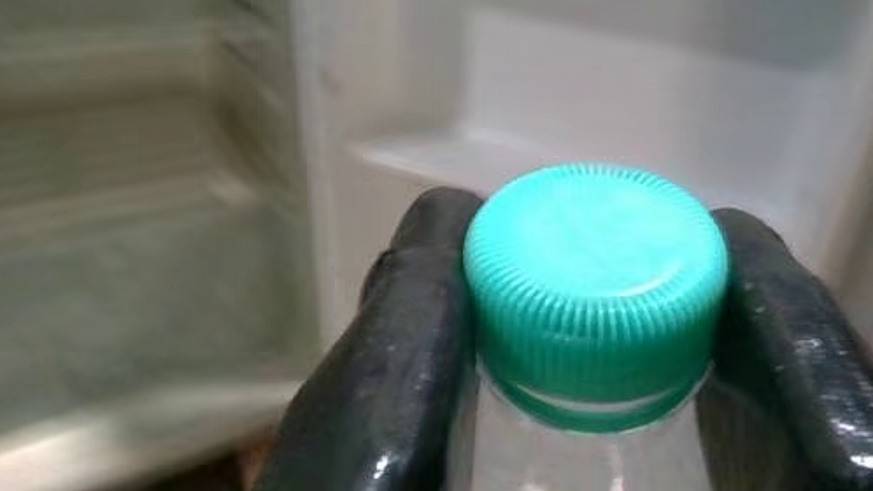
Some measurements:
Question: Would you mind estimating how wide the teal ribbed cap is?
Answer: ~1.1 inches.

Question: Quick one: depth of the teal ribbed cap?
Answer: ~3.0 inches.

